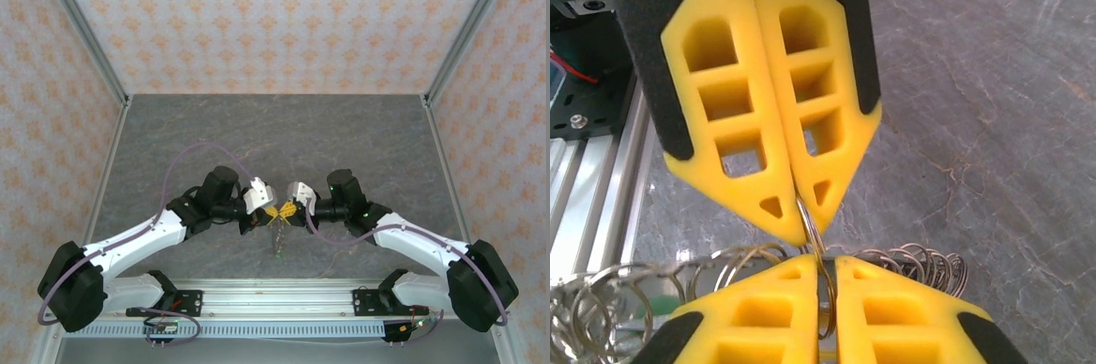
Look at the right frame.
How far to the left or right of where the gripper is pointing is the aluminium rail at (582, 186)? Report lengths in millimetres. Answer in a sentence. The side offset from the fingertips to the aluminium rail at (582, 186) works out to 203 mm to the left.
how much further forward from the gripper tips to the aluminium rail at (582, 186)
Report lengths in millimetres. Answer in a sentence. The aluminium rail at (582, 186) lies ahead of the gripper tips, along the gripper axis, by 181 mm.
